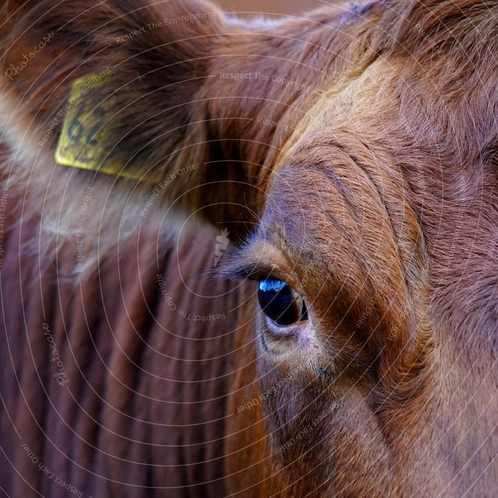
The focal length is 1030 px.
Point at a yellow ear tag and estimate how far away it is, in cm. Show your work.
Location: (87, 131)
Opposite edges: (77, 79), (95, 170)
Span in the image = √((95 - 77)² + (170 - 79)²) = 93 px
Real span ≈ 5.2 cm
Distance from the camera = focal length · real span / span in the image = 1030 · 5.2 / 93 = 57.6 cm
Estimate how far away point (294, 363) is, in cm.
50.4
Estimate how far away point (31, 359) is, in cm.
66.4
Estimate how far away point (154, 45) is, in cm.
56.7
